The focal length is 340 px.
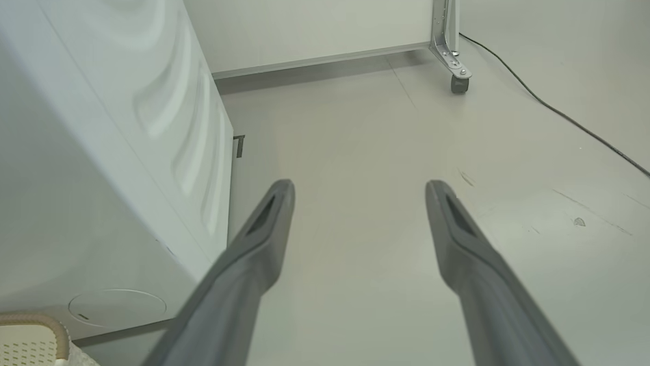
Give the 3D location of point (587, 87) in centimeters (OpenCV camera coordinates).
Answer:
(67.3, -24.6, 80.5)

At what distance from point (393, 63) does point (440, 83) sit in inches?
7.04

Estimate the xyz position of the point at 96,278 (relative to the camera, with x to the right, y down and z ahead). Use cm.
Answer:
(-25.5, 10.7, 38.3)

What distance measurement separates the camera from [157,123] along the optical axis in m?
0.41

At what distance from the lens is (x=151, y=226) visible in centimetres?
34.7

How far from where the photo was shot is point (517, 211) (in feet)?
1.85

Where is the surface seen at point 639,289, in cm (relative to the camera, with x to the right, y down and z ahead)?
(45.3, 15.4, 43.8)

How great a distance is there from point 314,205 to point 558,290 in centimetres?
41.7

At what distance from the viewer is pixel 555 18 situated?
113.0 cm

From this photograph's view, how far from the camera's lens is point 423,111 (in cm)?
81.0

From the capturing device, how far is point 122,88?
34.5 cm

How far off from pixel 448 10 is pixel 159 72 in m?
0.72

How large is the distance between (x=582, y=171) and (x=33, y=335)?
88.5cm

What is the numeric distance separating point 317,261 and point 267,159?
0.30m

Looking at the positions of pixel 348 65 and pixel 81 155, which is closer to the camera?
pixel 81 155

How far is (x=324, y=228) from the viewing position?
59.4 centimetres

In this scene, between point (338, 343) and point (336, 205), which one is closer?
point (338, 343)

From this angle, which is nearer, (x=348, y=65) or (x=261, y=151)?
(x=261, y=151)

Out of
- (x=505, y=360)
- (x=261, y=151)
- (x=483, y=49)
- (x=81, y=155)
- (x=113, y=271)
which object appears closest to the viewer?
(x=505, y=360)

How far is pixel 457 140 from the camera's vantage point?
0.72m

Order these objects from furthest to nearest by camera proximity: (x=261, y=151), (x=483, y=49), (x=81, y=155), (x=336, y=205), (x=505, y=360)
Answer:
(x=483, y=49)
(x=261, y=151)
(x=336, y=205)
(x=81, y=155)
(x=505, y=360)

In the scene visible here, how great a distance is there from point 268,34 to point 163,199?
1.929ft

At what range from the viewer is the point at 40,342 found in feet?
1.30
